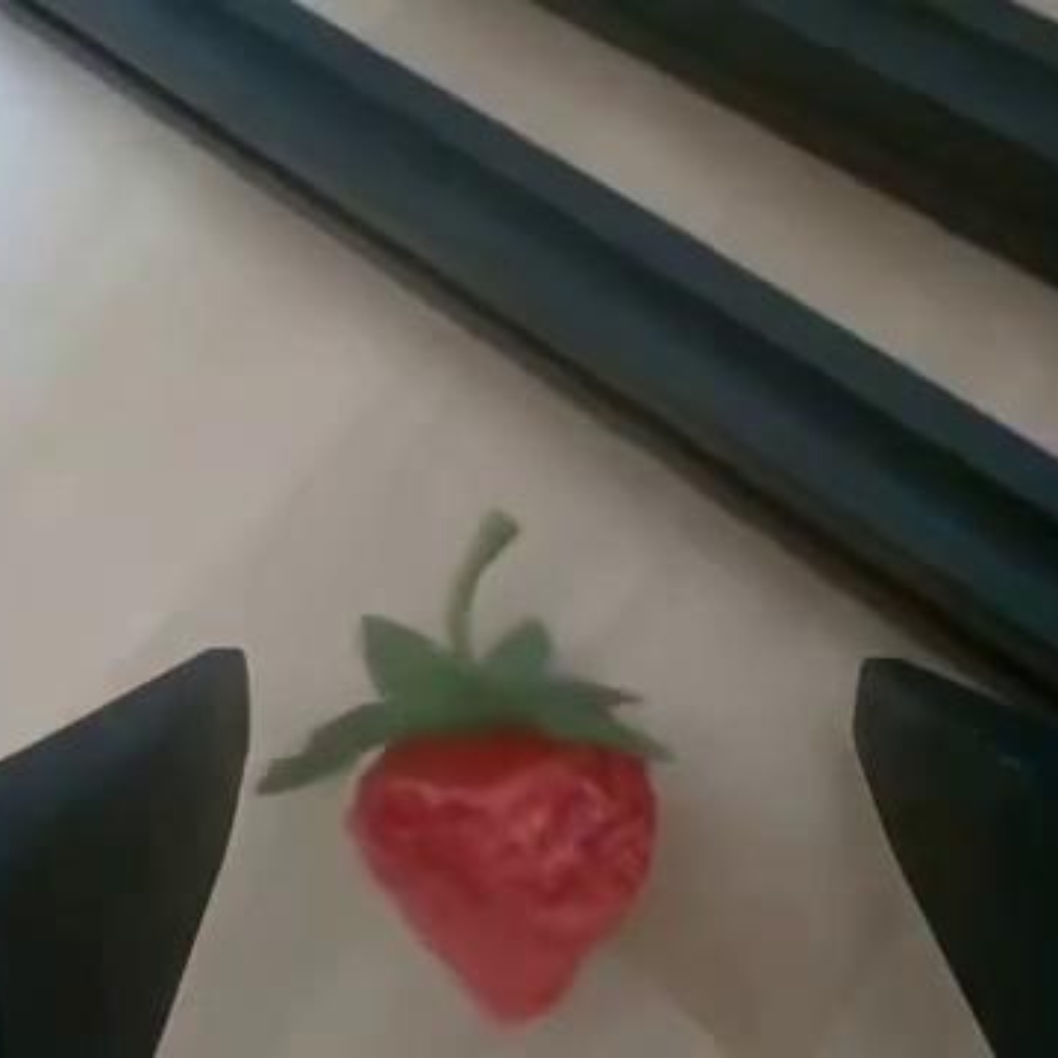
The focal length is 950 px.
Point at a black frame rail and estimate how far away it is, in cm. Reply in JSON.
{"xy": [774, 383], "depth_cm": 12.5}
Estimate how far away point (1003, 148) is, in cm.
13.2
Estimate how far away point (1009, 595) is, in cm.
11.3
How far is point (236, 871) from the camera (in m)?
0.127
